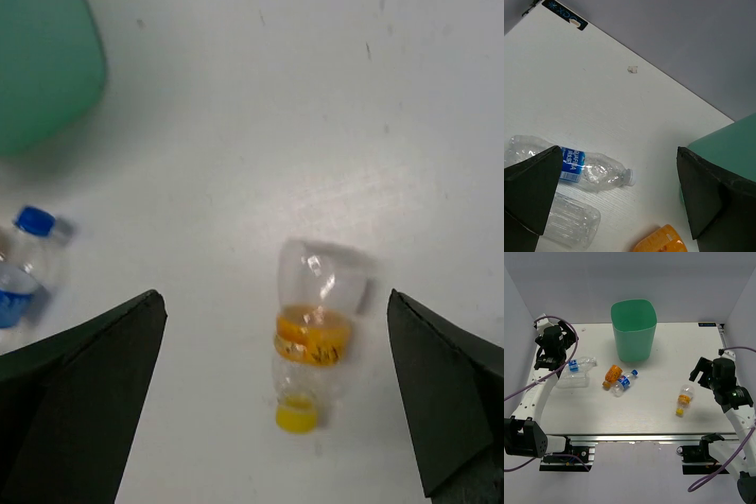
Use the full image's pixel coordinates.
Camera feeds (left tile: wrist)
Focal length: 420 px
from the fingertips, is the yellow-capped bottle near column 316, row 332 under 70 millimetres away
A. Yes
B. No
B

